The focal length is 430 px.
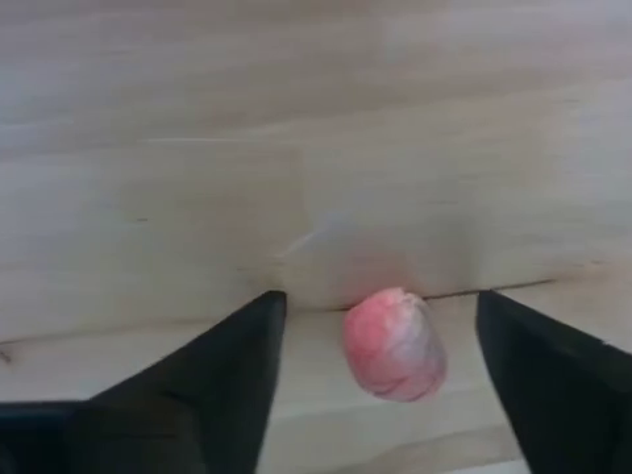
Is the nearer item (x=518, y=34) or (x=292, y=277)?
(x=518, y=34)

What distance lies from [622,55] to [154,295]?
113 mm

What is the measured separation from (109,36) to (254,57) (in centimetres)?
2.4

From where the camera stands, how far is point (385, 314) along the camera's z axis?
96 millimetres

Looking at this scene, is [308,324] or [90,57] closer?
[90,57]

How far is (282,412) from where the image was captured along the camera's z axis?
0.422 feet

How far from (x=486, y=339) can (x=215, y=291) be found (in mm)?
66

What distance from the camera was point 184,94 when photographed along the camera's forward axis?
0.081 metres

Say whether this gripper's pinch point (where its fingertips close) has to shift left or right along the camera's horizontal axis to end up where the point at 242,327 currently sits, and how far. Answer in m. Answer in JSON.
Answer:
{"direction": "left", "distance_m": 0.033}

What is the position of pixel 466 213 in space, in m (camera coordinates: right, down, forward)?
(0.035, -0.005, 0.097)

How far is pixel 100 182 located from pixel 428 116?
0.067m

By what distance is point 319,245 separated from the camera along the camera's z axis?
99 mm

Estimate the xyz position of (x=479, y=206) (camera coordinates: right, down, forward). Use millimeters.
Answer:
(38, -7, 96)

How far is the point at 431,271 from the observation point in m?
0.105

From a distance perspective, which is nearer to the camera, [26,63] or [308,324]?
[26,63]

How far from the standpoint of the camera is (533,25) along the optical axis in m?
0.076

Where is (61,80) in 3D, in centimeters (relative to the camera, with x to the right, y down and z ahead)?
(-4.5, -2.8, 7.9)

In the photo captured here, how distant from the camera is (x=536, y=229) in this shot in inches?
3.92

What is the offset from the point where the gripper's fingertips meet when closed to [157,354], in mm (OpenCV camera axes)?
(-60, 12, 6)

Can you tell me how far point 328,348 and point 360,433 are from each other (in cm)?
4.0

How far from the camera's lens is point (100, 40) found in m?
0.076

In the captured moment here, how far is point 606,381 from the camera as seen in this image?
0.059 meters

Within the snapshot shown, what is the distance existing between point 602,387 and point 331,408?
0.278 ft

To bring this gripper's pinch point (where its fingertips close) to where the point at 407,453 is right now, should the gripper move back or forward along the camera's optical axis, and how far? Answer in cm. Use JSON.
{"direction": "forward", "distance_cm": 3.6}

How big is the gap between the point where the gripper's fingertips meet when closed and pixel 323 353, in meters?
0.024
